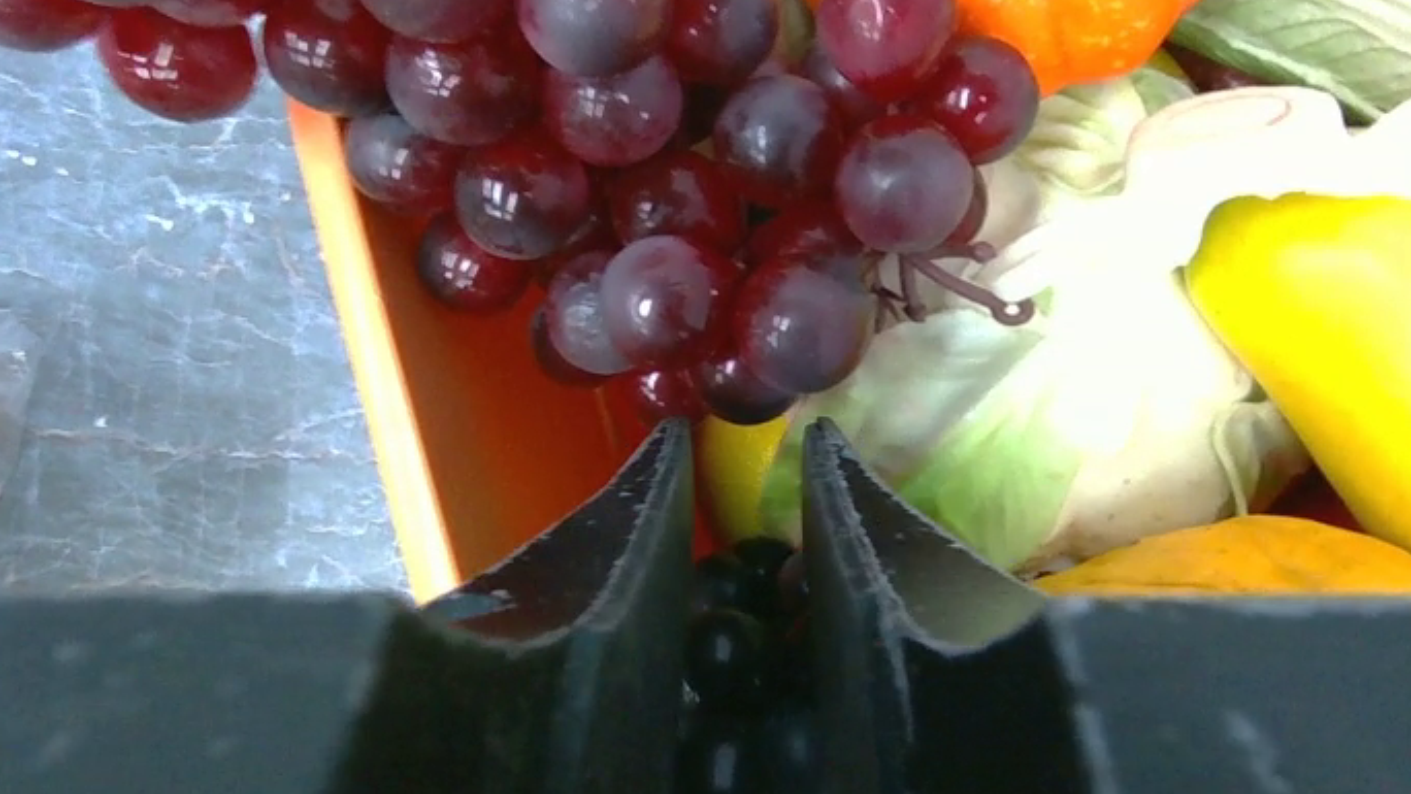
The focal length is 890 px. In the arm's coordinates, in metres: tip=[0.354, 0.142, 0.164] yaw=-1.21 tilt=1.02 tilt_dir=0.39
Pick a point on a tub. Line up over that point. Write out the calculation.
Tub: pixel (403, 394)
Spot straight below the gripper: (747, 435)
Gap right in the image ≈ -0.054 m
Gap up in the image ≈ 0.007 m
Image right, in the arm's axes = (cos(yaw), sin(yaw)) = (cos(-1.21), sin(-1.21)) = (0.353, -0.936)
Image up, in the arm's axes = (-sin(yaw), cos(yaw)) = (0.936, 0.353)
Move = gap right * image right + gap up * image up = -0.054 * (0.353, -0.936) + 0.007 * (0.936, 0.353) = (-0.013, 0.053) m
New position = tip + move = (0.354, 0.142) + (-0.013, 0.053) = (0.341, 0.195) m
Length of the move = sqrt((-0.013)^2 + 0.053^2) = 0.055 m
Lined up before moving (within 0.02 m)? 0.055 >= 0.02, so no
